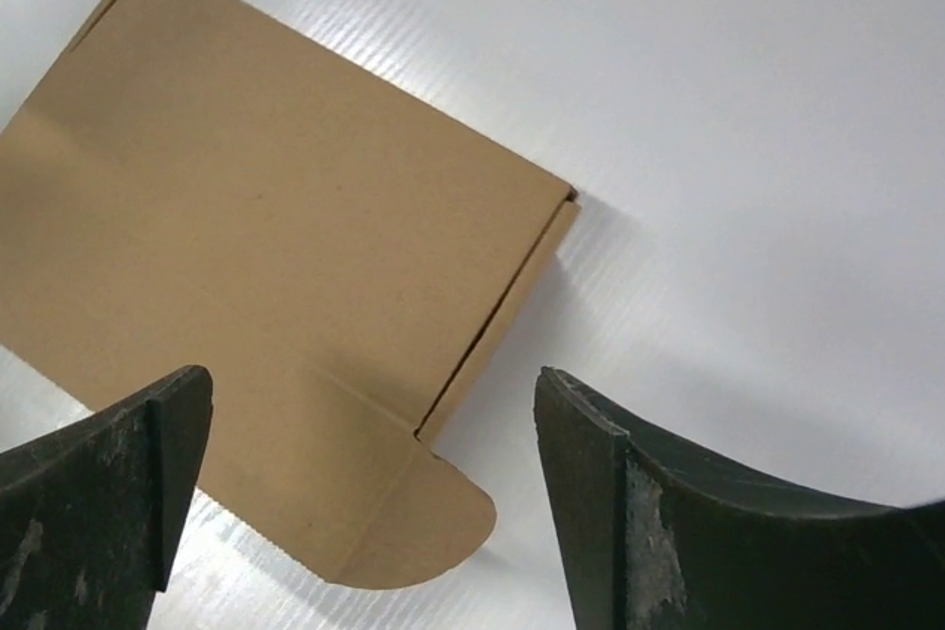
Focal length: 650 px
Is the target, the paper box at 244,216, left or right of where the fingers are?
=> left
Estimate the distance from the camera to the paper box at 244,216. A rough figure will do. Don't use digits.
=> two hundred seven millimetres
